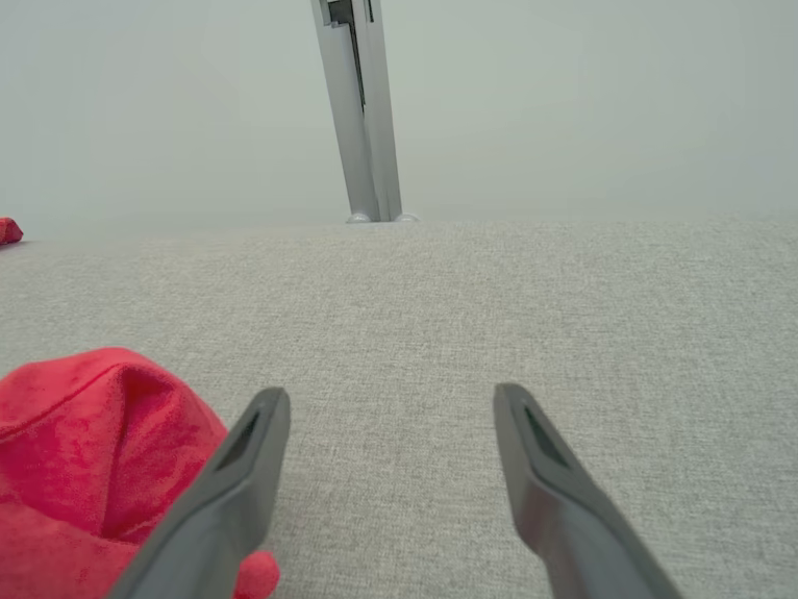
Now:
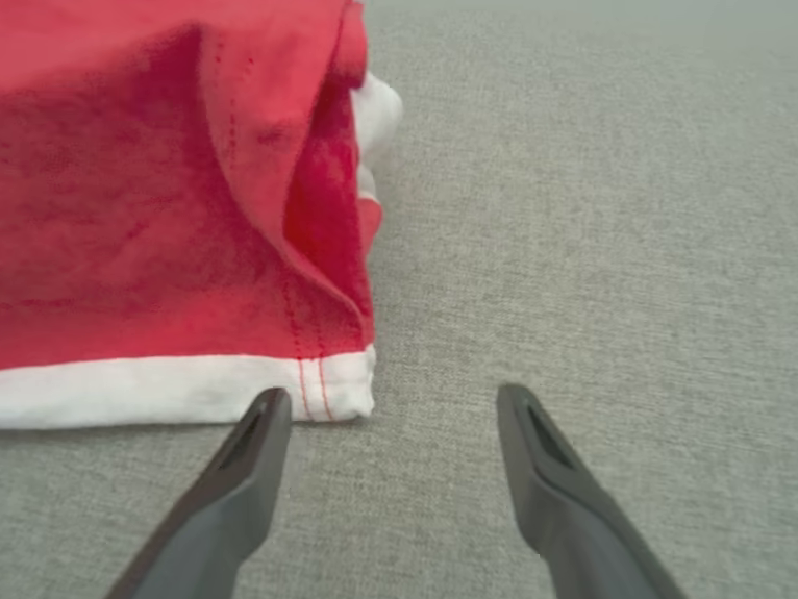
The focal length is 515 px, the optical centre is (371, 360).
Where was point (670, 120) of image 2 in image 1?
[685, 357]
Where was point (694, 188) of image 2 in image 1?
[718, 444]
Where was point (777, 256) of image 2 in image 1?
out of view
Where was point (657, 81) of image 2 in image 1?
[668, 308]
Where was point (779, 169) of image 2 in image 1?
out of view
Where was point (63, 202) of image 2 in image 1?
out of view
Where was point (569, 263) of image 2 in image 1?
hidden
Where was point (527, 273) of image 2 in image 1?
hidden
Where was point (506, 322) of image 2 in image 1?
out of view
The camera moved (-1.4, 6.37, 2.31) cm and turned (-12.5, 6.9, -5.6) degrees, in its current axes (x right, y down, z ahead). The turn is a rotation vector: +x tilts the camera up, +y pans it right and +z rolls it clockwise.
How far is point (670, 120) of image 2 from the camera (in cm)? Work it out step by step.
Same point in image 1: (685, 357)
Lens distortion: small
Corrected for the turn = (685, 357) rotated by (12.5, -6.9, 5.6) degrees = (614, 273)
Shift in y = 273 - 120 = 153 px
Pixels from centre = 273 - 360 = -87 px
Depth = (focal length * move down - pixels from centre * move ahead) / shift = (515 * 6.37 - (-87) * 2.31) / 153 = (3280.55 - (-200.97)) / 153 = 3481.52 / 153 = 22.8 cm
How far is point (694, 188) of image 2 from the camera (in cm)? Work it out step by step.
Same point in image 1: (718, 444)
Lens distortion: small
Corrected for the turn = (718, 444) rotated by (12.5, -6.9, 5.6) degrees = (626, 357)
Shift in y = 357 - 188 = 169 px
Pixels from centre = 357 - 360 = -3 px
Depth = (focal length * move down - pixels from centre * move ahead) / shift = (515 * 6.37 - (-3) * 2.31) / 169 = (3280.55 - (-6.93)) / 169 = 3287.48 / 169 = 19.5 cm
